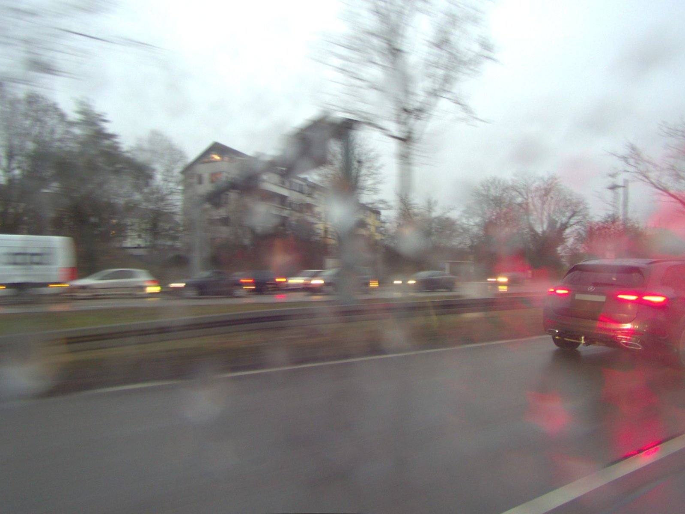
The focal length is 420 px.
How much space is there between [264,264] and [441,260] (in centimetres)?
2029

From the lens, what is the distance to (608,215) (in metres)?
20.6

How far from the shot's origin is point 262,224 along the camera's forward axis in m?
44.7

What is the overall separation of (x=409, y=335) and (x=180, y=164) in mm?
35087

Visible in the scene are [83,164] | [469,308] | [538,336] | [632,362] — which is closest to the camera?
[632,362]

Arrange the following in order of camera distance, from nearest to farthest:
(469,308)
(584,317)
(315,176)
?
(584,317), (469,308), (315,176)

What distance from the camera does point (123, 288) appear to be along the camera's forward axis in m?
20.6

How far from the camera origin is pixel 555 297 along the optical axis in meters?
6.50

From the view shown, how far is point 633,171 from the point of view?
28.2m

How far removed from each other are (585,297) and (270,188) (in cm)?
5139

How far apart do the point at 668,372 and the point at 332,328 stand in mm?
5630

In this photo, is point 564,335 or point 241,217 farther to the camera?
point 241,217

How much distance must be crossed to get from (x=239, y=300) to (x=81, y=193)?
24.2 m

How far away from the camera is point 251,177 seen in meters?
21.9

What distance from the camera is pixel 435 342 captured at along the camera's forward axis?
777 centimetres

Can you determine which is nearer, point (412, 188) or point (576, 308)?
point (576, 308)

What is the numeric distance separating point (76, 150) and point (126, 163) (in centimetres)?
461

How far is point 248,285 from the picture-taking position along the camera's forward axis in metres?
20.8

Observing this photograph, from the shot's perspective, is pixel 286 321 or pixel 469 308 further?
pixel 469 308

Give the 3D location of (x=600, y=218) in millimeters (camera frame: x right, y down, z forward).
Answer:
(12284, -1746, 20865)

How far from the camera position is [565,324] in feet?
20.8

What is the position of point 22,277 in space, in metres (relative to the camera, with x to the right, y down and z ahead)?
(-12.37, 0.76, 15.61)

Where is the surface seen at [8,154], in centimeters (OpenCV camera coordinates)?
(-3823, -1125, 4621)
